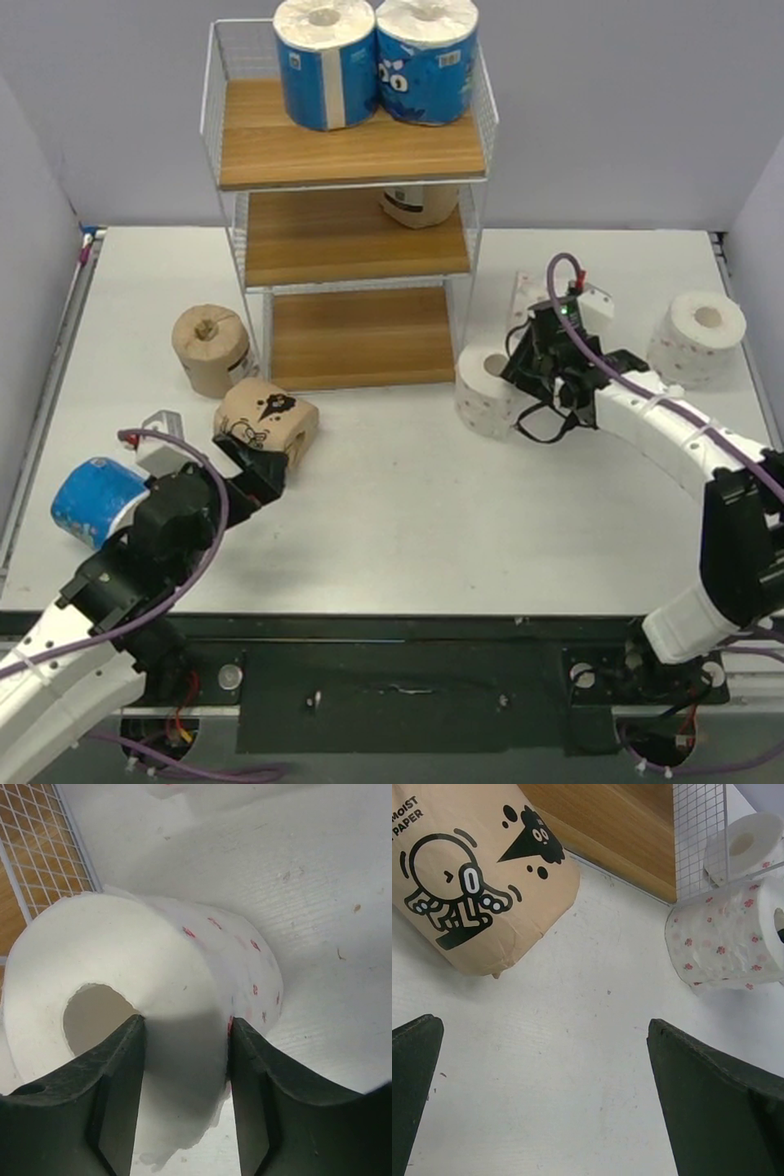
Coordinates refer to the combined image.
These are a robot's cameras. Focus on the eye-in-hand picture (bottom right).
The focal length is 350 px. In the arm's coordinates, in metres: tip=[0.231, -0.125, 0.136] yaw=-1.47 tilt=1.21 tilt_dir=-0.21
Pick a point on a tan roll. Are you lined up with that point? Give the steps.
Tan roll: pixel (458, 875)
Spot straight below the gripper: (431, 1038)
Error right in the picture ≈ -0.025 m (measured parallel to the ground, though from here the point appears right of the landing spot)
Error up in the picture ≈ 0.078 m
Picture right, in the arm's axes = (cos(yaw), sin(yaw)) = (cos(-1.47), sin(-1.47)) = (0.101, -0.995)
Picture up, in the arm's axes = (-sin(yaw), cos(yaw)) = (0.995, 0.101)
Move = error right × picture right + error up × picture up = -0.025 × (0.101, -0.995) + 0.078 × (0.995, 0.101) = (0.075, 0.033) m
Target = tip + move = (0.231, -0.125) + (0.075, 0.033) = (0.306, -0.092) m
Distance to move = √(0.075² + 0.033²) = 0.082 m
Lined up (within 0.02 m)? 0.082 ≥ 0.02, so no
